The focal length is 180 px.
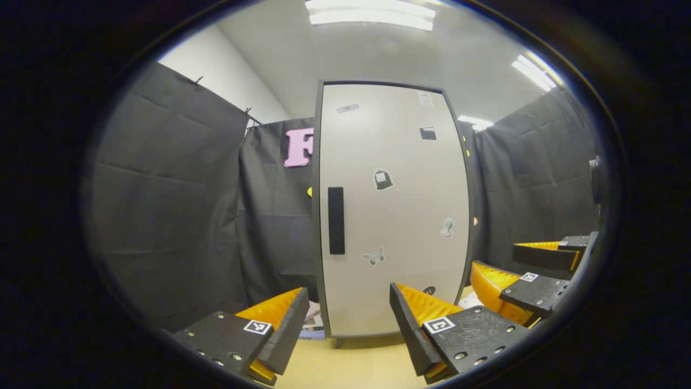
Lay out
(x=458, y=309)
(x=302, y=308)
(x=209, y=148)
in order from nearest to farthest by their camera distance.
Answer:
(x=458, y=309) → (x=302, y=308) → (x=209, y=148)

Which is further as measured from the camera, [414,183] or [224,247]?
[224,247]

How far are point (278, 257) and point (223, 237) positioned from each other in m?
0.383

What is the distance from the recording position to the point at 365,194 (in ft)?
1.275

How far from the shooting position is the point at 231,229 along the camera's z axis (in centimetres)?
93.5

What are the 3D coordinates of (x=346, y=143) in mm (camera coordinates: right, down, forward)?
(7, -145, 397)

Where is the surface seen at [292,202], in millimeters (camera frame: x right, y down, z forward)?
(-341, 38, 1111)

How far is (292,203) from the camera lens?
110.8cm

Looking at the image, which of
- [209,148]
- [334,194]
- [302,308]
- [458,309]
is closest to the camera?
[458,309]

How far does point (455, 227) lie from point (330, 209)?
1.077ft

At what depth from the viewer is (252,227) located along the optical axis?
101.3 centimetres

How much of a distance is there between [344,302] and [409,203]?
33.2 centimetres

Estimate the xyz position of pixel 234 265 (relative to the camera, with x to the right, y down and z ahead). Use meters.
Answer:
(-0.705, 0.497, 0.863)

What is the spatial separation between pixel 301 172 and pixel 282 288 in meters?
0.925

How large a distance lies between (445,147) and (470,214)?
0.217 m

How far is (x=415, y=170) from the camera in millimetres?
391

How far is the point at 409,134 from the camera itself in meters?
0.397

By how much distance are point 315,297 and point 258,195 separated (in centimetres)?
86.0

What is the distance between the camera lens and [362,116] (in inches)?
15.84

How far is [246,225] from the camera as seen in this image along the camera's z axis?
1010 mm

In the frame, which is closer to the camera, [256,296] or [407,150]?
[407,150]

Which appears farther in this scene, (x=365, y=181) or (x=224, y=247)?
(x=224, y=247)

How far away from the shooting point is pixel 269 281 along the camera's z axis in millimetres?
954
